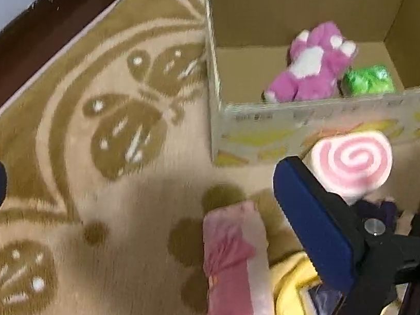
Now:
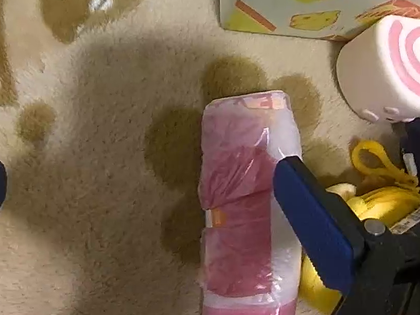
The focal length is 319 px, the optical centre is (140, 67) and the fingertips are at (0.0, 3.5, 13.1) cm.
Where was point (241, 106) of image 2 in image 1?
[225, 213]
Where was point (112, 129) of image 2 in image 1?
[145, 235]
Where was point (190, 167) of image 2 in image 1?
[197, 253]
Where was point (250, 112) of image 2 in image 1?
[231, 216]
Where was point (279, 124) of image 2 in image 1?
[250, 221]
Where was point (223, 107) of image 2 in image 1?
[215, 215]
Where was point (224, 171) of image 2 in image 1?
[217, 250]
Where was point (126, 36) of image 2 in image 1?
[152, 177]
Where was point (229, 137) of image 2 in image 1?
[219, 231]
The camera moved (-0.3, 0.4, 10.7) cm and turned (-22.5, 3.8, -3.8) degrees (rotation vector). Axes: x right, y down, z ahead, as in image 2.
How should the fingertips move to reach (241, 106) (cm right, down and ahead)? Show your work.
In image 1: (225, 213)
Lens distortion: too large to triangulate
Estimated depth: about 14.7 cm
Right of the camera: about 4.9 cm
Down from the camera: about 1.8 cm
From the fingertips = (right, down, depth) - fingertips = (4.9, 1.8, 14.7) - (0.0, 3.5, 13.1) = (4.9, -1.7, 1.6) cm
Would closing now pinch that exact spot? no
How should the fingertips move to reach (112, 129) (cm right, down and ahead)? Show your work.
In image 1: (145, 235)
Lens distortion: too large to triangulate
Estimated depth: about 16.7 cm
Right of the camera = (x - centre x) * depth / focal length = (112 - 140) * 16.7 / 319 = -1.5 cm
Down from the camera = (y - centre y) * depth / focal length = (129 - 67) * 16.7 / 319 = 3.2 cm
From the fingertips = (right, down, depth) - fingertips = (-1.5, 3.2, 16.7) - (0.0, 3.5, 13.1) = (-1.5, -0.3, 3.6) cm
Would closing now pinch that exact spot? no
